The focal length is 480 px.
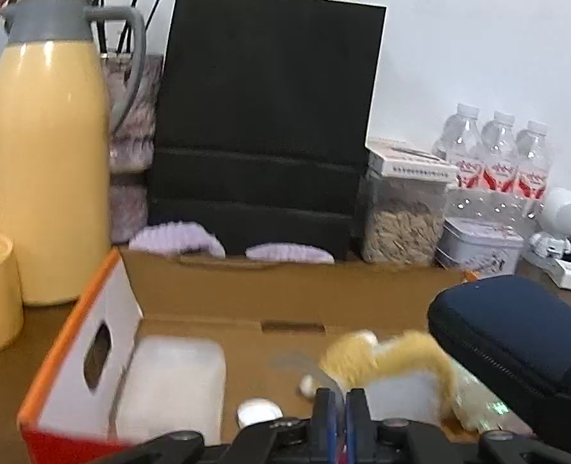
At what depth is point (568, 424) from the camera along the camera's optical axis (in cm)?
12.9

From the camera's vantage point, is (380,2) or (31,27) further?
(380,2)

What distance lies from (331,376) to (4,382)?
0.258 m

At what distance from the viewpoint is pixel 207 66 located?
543 millimetres

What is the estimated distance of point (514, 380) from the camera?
0.154 metres

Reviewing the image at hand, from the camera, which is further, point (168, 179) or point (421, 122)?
point (421, 122)

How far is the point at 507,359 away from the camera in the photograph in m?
0.158

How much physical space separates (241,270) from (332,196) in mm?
212

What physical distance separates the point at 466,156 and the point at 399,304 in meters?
0.330

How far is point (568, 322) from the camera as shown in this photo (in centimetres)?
16.2

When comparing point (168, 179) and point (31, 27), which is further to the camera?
point (168, 179)

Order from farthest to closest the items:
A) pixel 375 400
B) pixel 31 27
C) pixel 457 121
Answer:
1. pixel 457 121
2. pixel 31 27
3. pixel 375 400

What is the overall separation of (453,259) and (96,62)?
498 mm

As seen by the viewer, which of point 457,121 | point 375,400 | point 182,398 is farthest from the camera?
point 457,121

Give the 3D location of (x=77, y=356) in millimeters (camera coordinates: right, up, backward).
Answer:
(-134, -75, -274)

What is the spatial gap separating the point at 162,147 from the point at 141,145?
2.8 centimetres

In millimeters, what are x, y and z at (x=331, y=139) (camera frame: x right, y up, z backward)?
(54, 112, -568)

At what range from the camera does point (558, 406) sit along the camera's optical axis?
0.441 feet

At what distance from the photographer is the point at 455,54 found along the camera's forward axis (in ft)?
2.119

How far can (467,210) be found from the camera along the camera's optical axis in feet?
2.210

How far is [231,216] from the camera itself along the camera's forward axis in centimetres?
59.4

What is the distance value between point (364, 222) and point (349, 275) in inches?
8.21

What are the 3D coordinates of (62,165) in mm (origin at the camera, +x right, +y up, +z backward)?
(-209, 66, -409)
